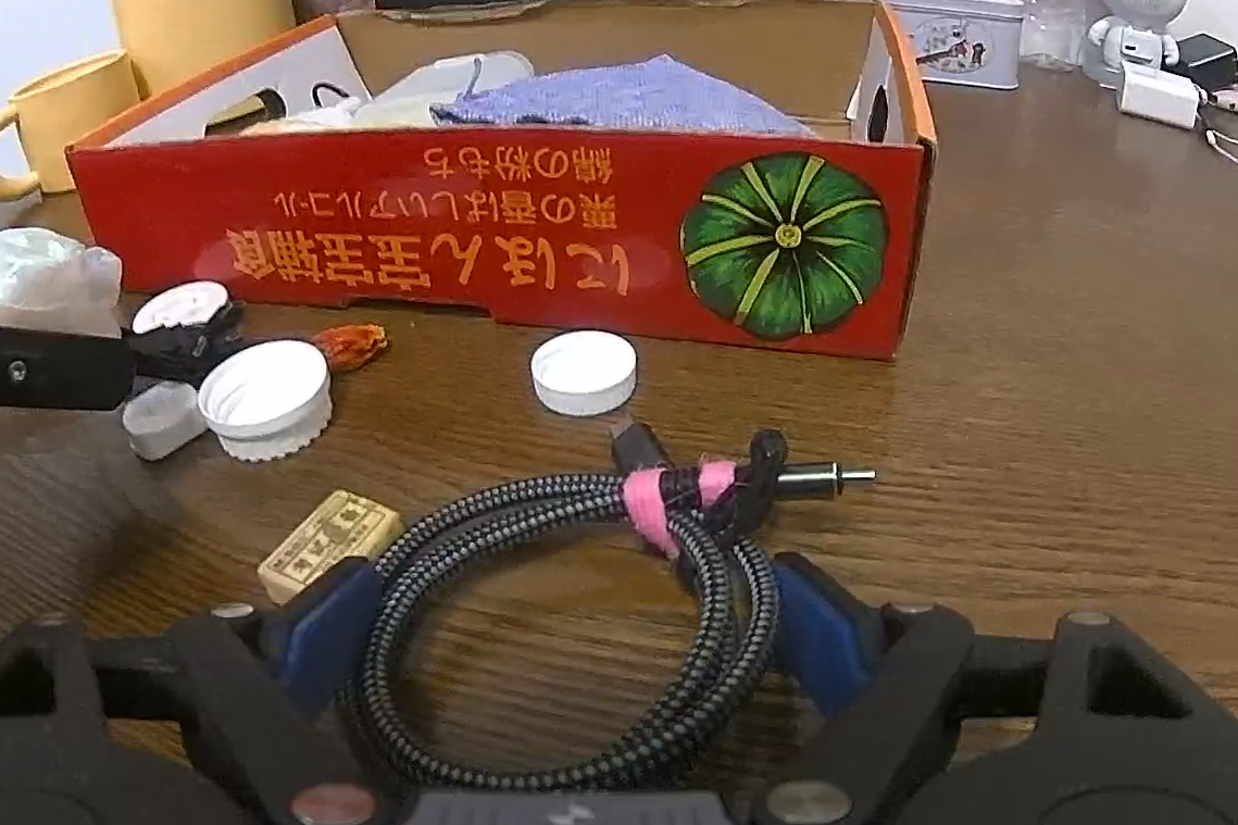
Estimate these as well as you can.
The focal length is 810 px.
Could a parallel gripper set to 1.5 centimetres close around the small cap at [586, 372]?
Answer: no
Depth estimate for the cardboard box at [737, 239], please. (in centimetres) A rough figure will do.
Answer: 23 centimetres.
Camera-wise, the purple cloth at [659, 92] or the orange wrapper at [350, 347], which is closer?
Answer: The orange wrapper.
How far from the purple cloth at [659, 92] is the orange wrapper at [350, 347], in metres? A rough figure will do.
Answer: Somewhere around 0.16 metres.
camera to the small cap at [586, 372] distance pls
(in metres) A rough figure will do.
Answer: Somewhere near 0.23 metres.
